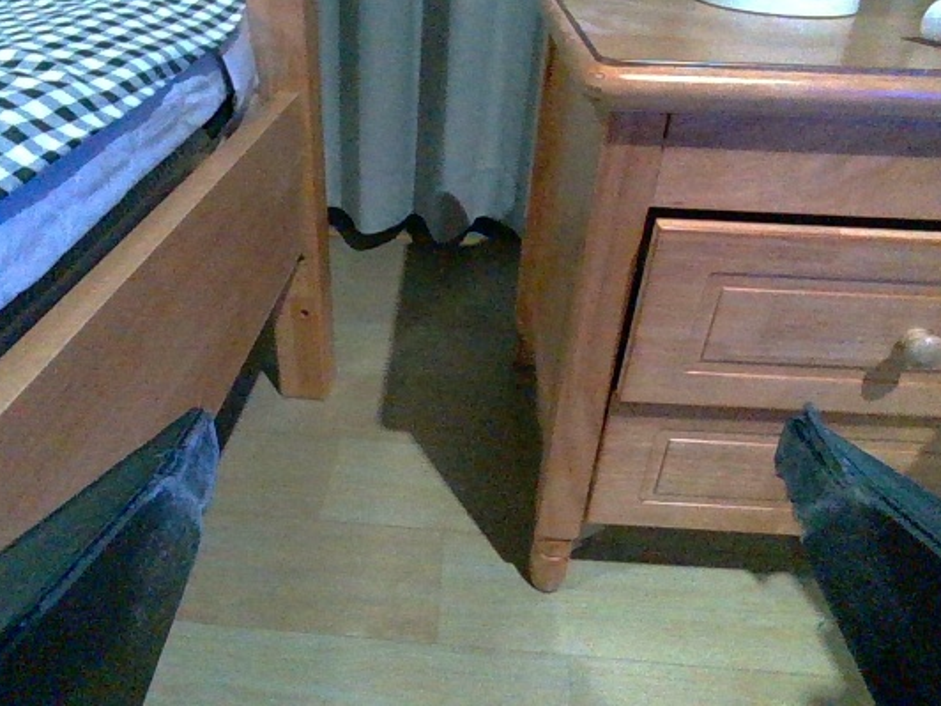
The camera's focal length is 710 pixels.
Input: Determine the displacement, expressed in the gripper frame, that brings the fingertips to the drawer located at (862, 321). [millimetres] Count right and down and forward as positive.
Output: [273, 176, 308]
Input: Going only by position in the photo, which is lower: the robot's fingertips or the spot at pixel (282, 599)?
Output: the spot at pixel (282, 599)
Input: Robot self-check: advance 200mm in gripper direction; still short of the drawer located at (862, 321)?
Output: yes
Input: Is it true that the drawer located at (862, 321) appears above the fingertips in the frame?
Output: yes
